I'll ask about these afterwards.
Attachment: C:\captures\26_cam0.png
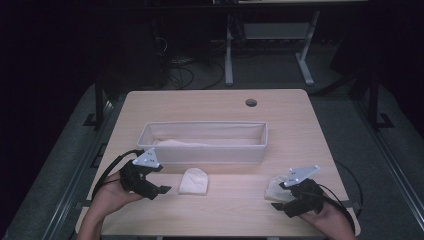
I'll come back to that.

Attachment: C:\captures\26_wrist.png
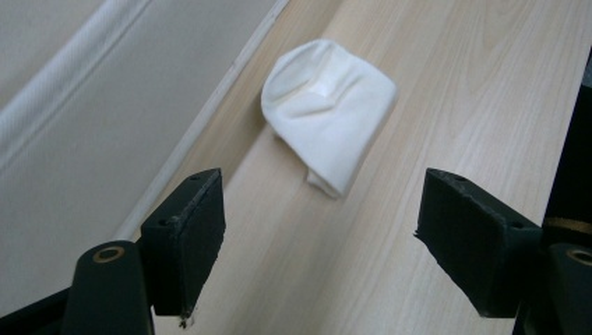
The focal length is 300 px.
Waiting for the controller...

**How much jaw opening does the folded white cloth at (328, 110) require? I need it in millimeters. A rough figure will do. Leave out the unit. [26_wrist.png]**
77

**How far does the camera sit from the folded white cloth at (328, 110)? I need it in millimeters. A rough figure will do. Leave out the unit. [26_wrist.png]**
199

